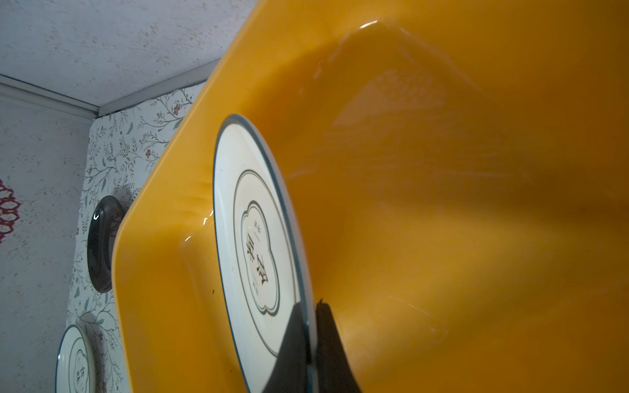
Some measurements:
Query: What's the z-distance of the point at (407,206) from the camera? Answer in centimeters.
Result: 15.1 centimeters
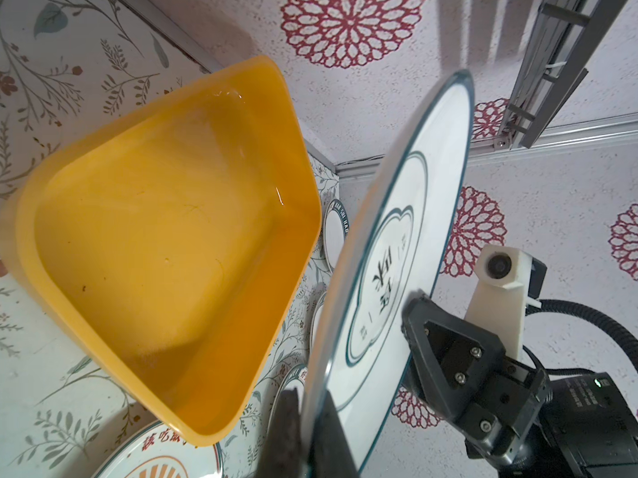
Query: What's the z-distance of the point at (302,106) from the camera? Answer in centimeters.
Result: 55.4 centimeters
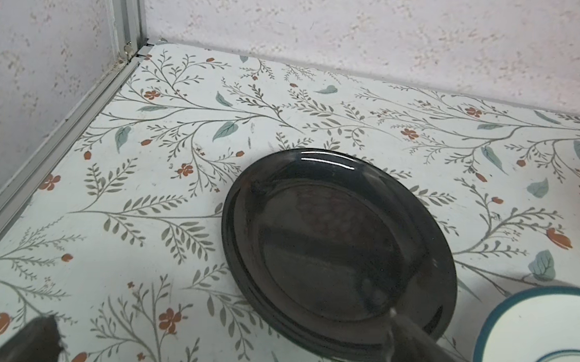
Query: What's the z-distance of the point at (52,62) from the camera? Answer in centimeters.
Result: 30.5 centimeters
